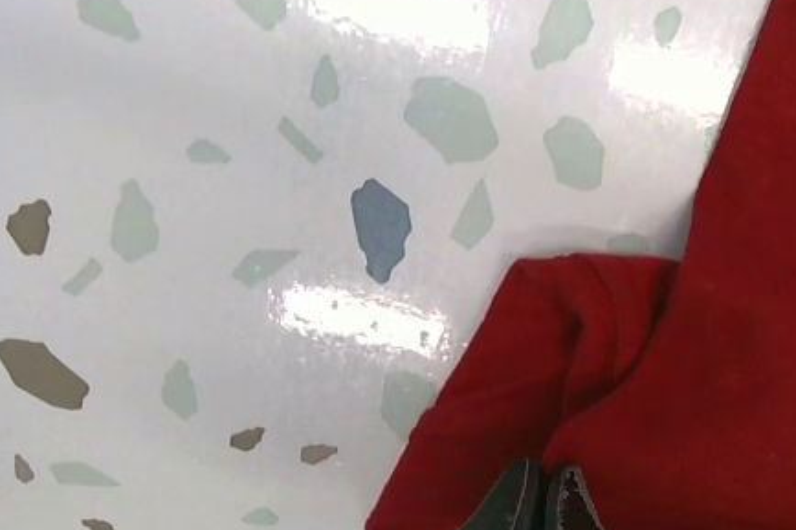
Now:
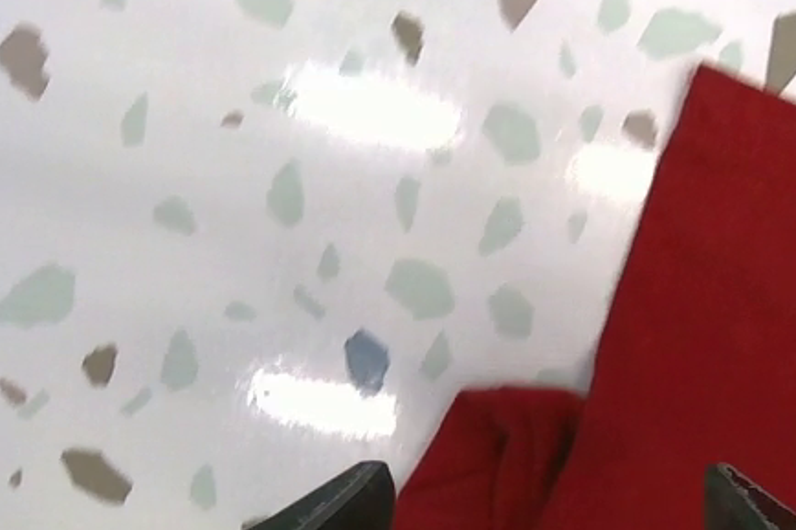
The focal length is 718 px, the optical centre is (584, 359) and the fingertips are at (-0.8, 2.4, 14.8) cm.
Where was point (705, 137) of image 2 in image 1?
out of view
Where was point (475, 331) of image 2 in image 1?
[528, 178]
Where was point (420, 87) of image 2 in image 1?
out of view
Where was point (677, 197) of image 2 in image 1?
out of view
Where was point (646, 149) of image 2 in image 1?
out of view
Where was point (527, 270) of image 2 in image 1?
[596, 94]
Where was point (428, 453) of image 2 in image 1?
[472, 345]
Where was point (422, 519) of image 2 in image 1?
[465, 430]
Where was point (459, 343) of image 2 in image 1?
[505, 197]
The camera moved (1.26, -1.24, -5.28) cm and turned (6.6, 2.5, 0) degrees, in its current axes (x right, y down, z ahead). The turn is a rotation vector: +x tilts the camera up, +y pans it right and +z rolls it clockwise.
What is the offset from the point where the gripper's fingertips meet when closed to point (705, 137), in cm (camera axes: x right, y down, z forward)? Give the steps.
Match in image 1: out of view, so can't triangulate
Depth ≈ 20.3 cm
Right of the camera = (x - centre x) · depth / focal length = (705 - 584) · 20.3 / 718 = 3.4 cm
Down from the camera = (y - centre y) · depth / focal length = (137 - 359) · 20.3 / 718 = -6.3 cm
From the fingertips = (right, down, depth) - fingertips = (3.4, -6.3, 20.3) - (-0.8, 2.4, 14.8) = (4.2, -8.7, 5.5) cm
Between the fingers? no
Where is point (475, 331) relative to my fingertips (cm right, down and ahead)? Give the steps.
Match in image 1: (528, 178)
Lens distortion: small
Without the rotation = (528, 178) rotated by (-6.6, -2.5, 0) degrees = (498, 263)
Disparity in y = 263 - 331 = -68 px
Pixels from centre = 263 - 359 = -96 px
Depth = (focal length · move down - pixels from centre · move ahead) / disparity = (718 · (-1.24) - (-96) · (-5.28)) / (-68) = (-890.32 - 506.88) / (-68) = -1397.2 / (-68) = 20.5 cm
Right of the camera = (x - centre x) · depth / focal length = (475 - 584) · 20.5 / 718 = -3.1 cm
Down from the camera = (y - centre y) · depth / focal length = (331 - 359) · 20.5 / 718 = -0.8 cm
From the fingertips = (right, down, depth) - fingertips = (-3.1, -0.8, 20.5) - (-0.8, 2.4, 14.8) = (-2.3, -3.2, 5.7) cm
Between the fingers? no
